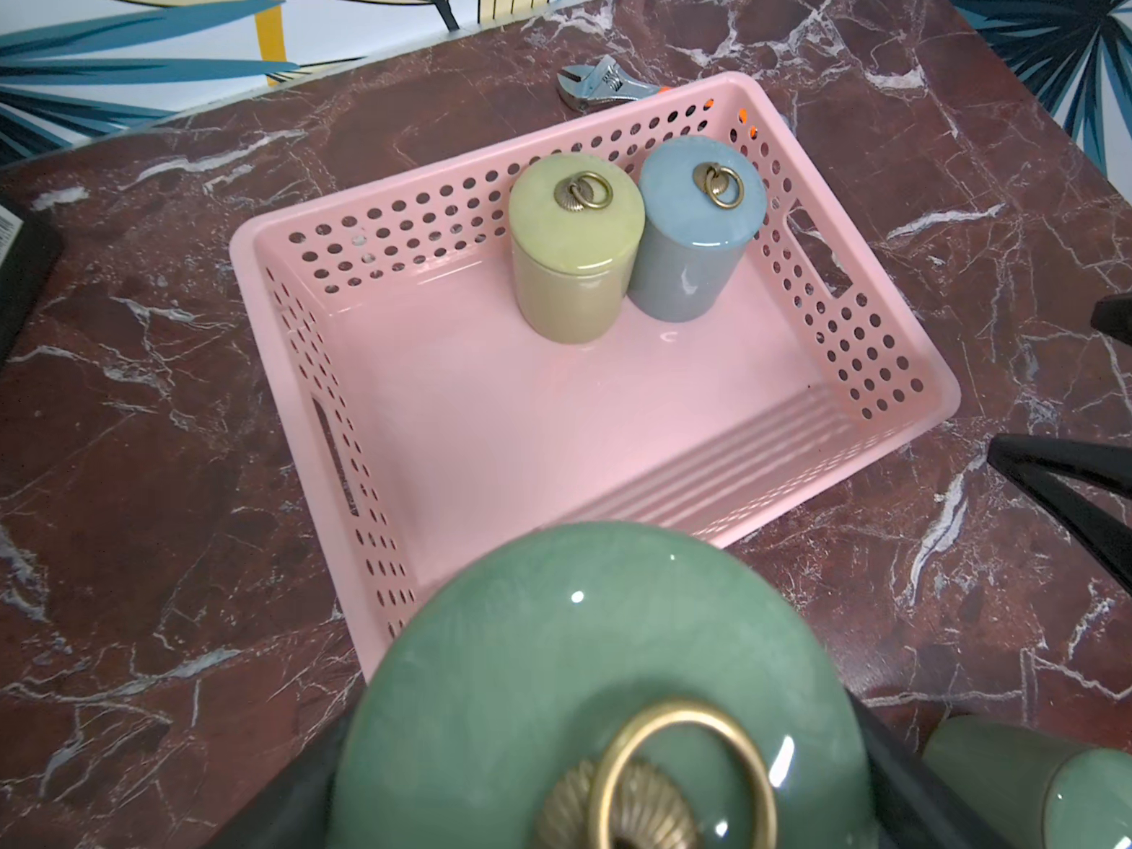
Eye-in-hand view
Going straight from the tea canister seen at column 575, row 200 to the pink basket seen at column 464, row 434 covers 154 mm.
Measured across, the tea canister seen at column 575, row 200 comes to 70 mm.
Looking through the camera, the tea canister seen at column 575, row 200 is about 268 mm away.
